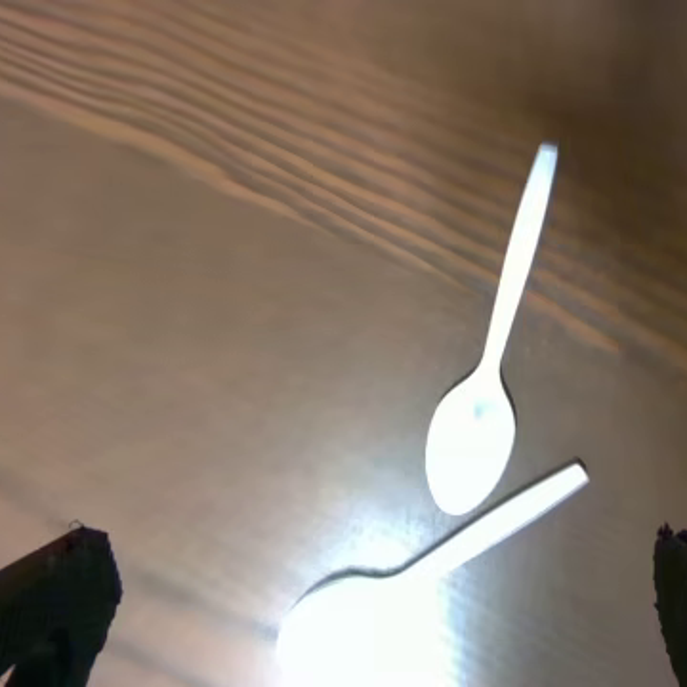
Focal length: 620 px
Question: From the camera's view, is my hand to the right of the white handle seen at (533,207)? True or false?
Answer: False

Question: Does the hand show up to the right of the spoon seen at (470,441) in the frame? True or false?
Answer: False

Question: which way does the spoon seen at (470,441) move in the image to get to the white handle seen at (533,207), up or down?
Answer: Up

Question: If the gripper moves 7.9 centimetres straight forward, do its fingertips undershoot the position level with the spoon seen at (470,441)? True or false?
Answer: True

